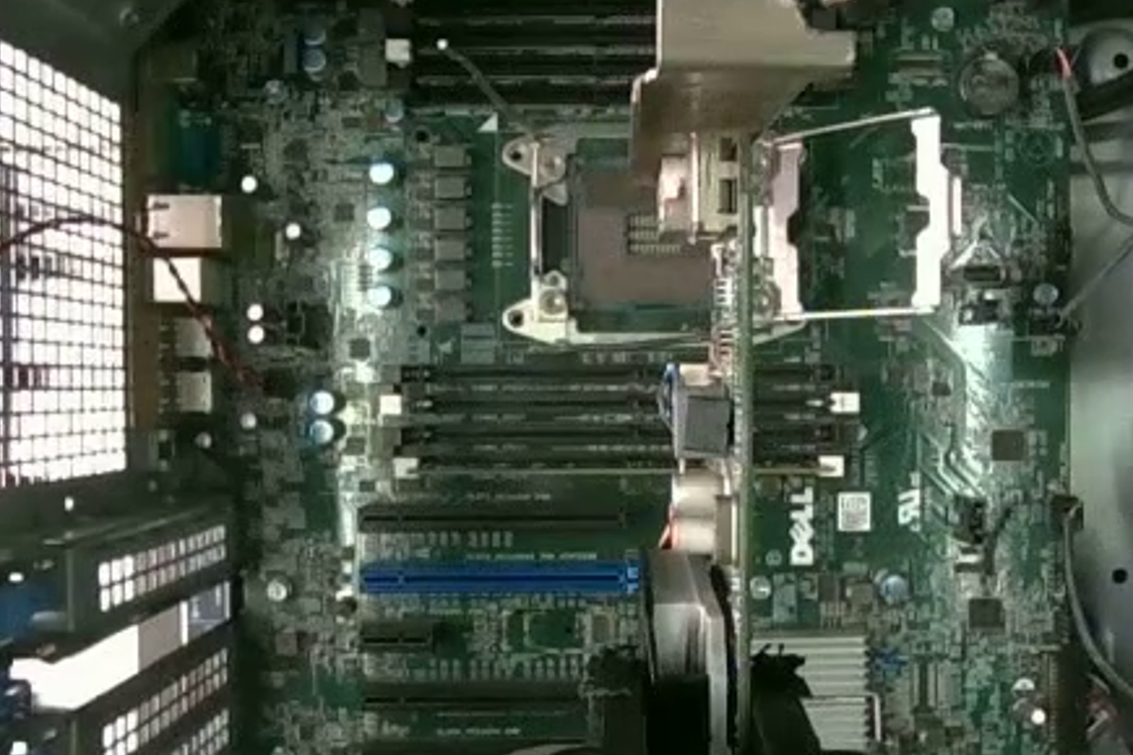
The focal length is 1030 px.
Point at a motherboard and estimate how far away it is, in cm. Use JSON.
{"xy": [462, 311], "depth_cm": 34.5}
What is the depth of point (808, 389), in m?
0.348
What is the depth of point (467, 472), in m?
0.346
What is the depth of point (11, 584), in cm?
23.3
